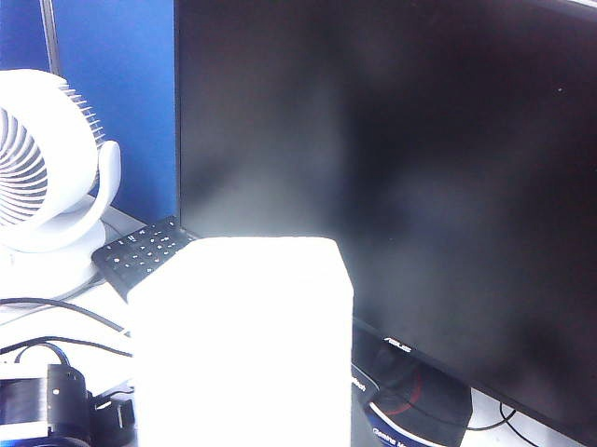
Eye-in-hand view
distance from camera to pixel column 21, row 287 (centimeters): 60.2
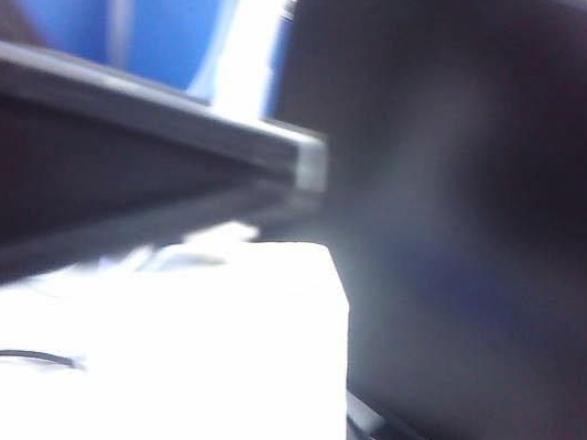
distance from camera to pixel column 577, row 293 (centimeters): 30.8
